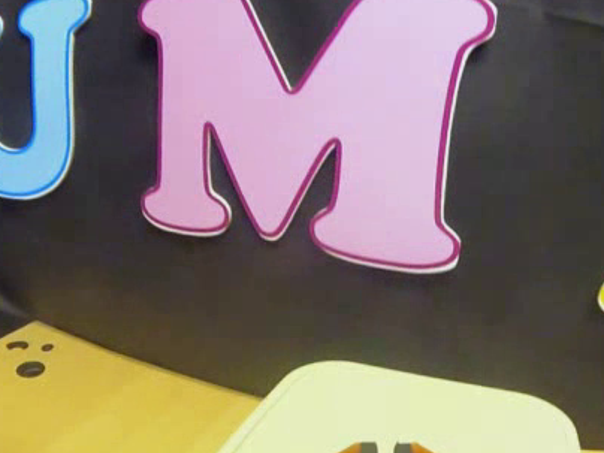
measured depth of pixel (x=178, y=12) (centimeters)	44
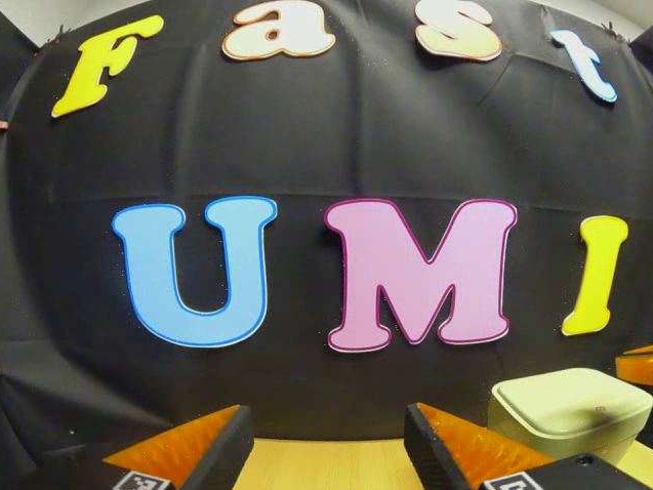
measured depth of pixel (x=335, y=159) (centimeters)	56
